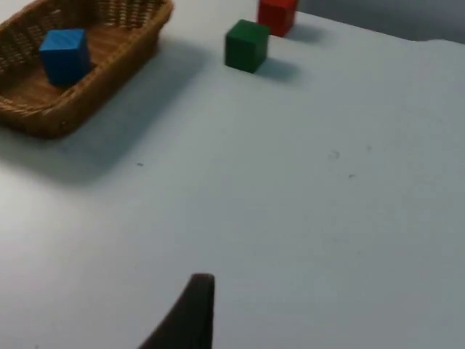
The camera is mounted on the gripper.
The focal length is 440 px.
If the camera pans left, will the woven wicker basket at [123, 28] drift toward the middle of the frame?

yes

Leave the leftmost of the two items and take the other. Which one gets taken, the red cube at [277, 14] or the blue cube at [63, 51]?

the red cube

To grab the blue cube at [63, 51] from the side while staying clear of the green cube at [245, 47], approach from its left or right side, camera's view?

left

